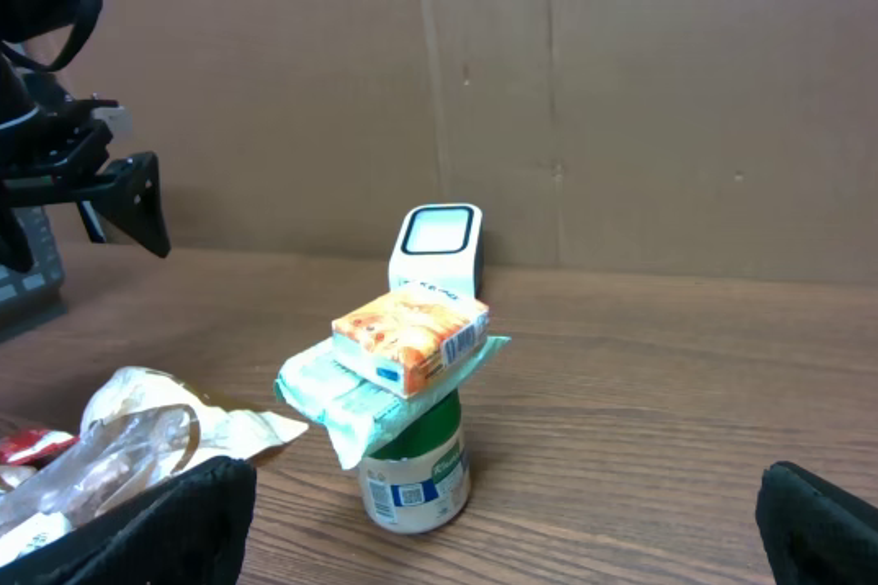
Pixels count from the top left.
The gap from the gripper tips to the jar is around twenty-one centimetres.
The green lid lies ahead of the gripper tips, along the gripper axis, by sixteen centimetres.
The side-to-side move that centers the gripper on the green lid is four centimetres to the left.
